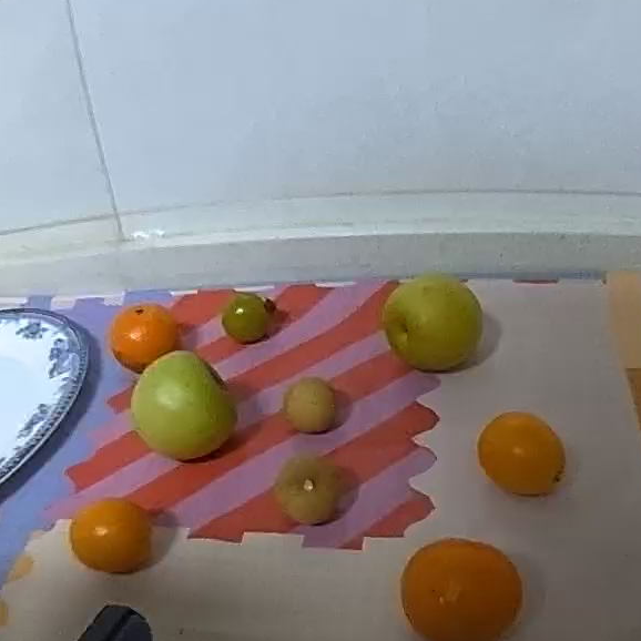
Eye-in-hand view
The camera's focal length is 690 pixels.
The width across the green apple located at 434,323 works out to 0.050 metres.
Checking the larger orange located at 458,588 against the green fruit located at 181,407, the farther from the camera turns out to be the green fruit.
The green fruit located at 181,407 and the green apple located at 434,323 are 0.126 metres apart.
